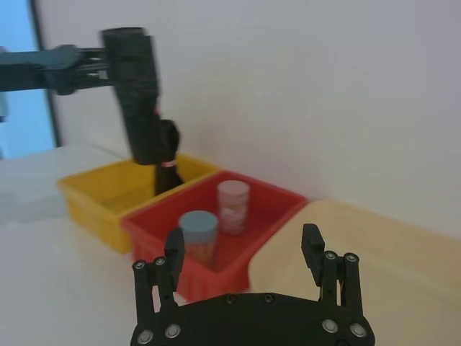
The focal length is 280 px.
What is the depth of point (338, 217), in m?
0.446
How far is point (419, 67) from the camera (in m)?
0.343
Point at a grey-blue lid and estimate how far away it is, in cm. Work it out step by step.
Location: (199, 223)
Opposite edges: (179, 227), (217, 227)
Size in the image = 217 - 179 = 38 px
Real size ≈ 4.6 cm
Depth = focal length * real size / size in the image = 280 * 4.6 / 38 = 33.9 cm
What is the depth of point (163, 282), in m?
0.137
